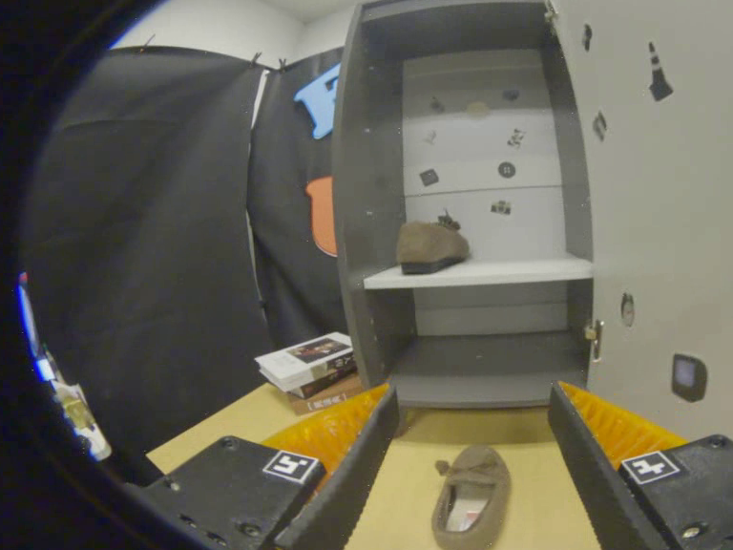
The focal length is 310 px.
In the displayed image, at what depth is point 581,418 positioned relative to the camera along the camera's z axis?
0.290ft

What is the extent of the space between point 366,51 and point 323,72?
2.395 ft

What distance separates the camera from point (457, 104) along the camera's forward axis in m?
0.58

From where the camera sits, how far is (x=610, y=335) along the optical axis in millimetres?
278

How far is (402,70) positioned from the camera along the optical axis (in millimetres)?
618

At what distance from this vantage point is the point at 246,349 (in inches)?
41.74

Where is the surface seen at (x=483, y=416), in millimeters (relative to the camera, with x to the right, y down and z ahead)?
(205, 323, 511)

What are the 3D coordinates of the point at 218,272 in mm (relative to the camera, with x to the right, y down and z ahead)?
(-543, -6, 1003)

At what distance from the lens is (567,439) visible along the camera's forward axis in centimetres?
9.0

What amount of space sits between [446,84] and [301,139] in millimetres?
631

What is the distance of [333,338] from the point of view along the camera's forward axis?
81.0cm

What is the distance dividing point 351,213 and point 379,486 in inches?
19.28

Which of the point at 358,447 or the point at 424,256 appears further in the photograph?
the point at 424,256

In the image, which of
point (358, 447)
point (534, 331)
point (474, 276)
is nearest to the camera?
point (358, 447)

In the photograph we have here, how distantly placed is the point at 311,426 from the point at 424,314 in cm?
61.4

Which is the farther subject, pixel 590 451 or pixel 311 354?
pixel 311 354

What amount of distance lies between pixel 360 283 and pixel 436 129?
445mm

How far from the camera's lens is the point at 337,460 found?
89 mm

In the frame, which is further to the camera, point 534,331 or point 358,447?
point 534,331

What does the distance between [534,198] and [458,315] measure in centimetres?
34.6

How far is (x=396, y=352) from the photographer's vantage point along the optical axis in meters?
0.58

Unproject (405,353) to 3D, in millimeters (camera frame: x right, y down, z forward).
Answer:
(72, 184, 608)

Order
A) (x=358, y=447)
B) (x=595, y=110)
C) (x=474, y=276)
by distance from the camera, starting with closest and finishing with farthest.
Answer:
(x=358, y=447), (x=595, y=110), (x=474, y=276)
